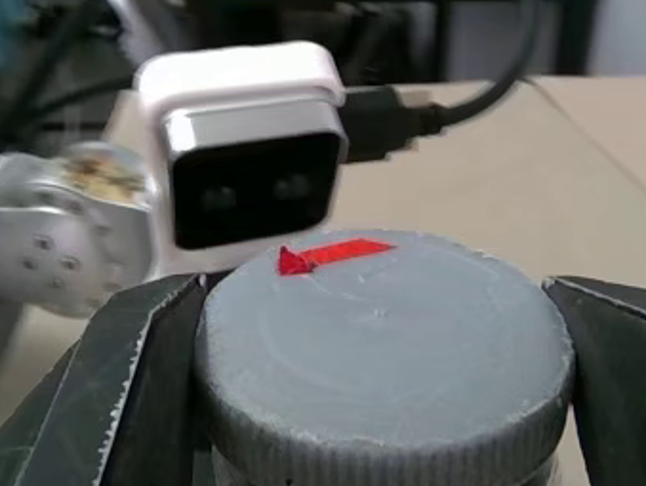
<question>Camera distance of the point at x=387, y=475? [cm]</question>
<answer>The point at x=387, y=475 sits 7.7 cm from the camera.</answer>
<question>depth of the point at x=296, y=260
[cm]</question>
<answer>The point at x=296, y=260 lies at roughly 11.0 cm from the camera.</answer>
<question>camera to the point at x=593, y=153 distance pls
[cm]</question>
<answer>The point at x=593, y=153 is at a depth of 60.6 cm.</answer>
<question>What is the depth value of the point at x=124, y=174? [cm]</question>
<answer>In this image, the depth of the point at x=124, y=174 is roughly 28.2 cm.</answer>
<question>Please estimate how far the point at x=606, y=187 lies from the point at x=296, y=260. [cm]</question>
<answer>As the crow flies, the point at x=606, y=187 to the point at x=296, y=260 is 48.7 cm.</answer>
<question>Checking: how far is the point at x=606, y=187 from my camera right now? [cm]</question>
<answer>The point at x=606, y=187 sits 54.7 cm from the camera.</answer>
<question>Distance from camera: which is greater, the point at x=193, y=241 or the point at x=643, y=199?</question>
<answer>Depth comparison of the point at x=193, y=241 and the point at x=643, y=199: the farther is the point at x=643, y=199.</answer>
